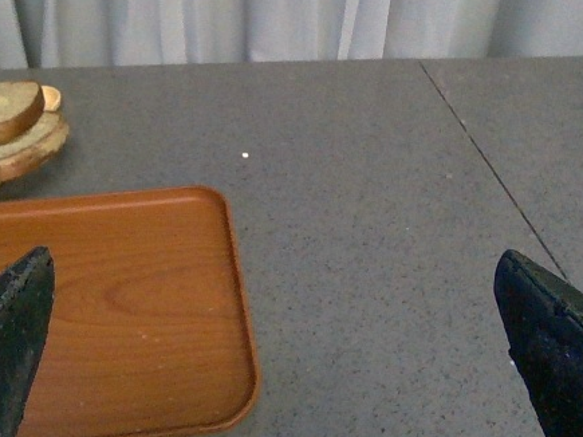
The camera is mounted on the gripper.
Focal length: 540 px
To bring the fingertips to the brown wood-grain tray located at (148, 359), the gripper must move 6.2 centimeters to the left, 22.5 centimeters down and 15.3 centimeters forward.
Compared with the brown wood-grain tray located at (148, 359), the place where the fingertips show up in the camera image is higher.
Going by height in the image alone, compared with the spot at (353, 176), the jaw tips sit lower.
